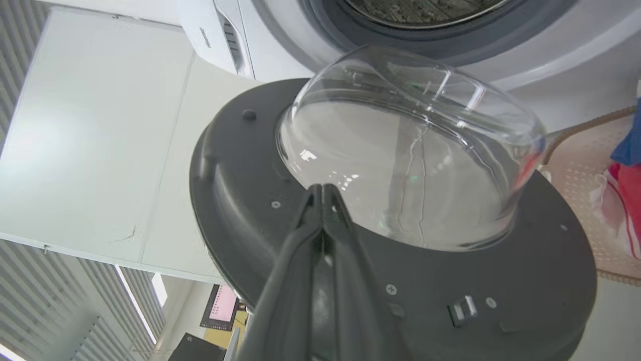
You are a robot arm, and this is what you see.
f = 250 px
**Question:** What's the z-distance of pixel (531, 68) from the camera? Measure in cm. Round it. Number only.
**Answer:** 36

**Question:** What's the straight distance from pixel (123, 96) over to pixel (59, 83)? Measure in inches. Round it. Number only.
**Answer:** 11

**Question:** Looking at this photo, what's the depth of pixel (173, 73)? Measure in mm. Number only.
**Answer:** 1026

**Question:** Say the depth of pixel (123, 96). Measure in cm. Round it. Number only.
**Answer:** 101

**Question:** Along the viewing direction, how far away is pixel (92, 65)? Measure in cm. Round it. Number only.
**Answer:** 101

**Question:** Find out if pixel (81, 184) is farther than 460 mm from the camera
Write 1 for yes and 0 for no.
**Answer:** 1

